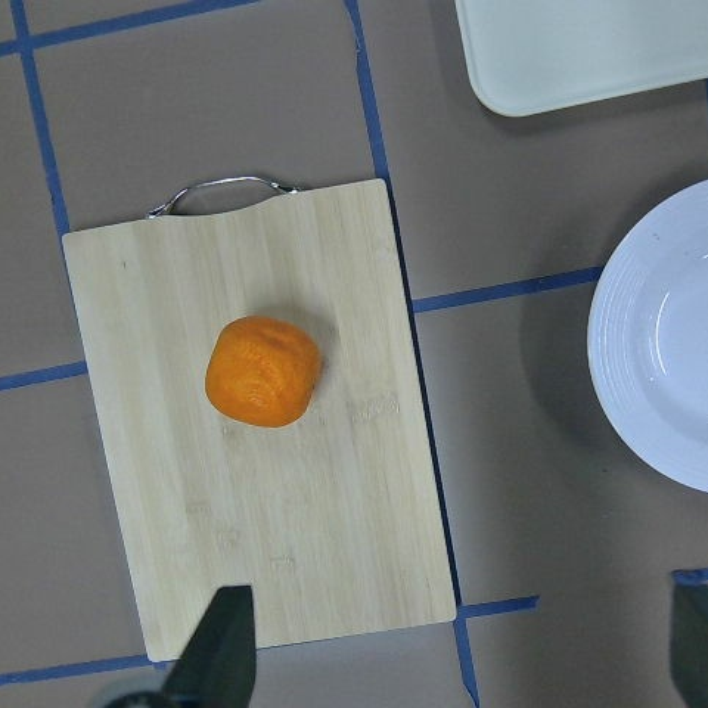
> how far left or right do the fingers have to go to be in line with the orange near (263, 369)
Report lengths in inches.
Should be 4.1 inches left.
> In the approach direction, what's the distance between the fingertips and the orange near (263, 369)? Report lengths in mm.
The orange near (263, 369): 288 millimeters.
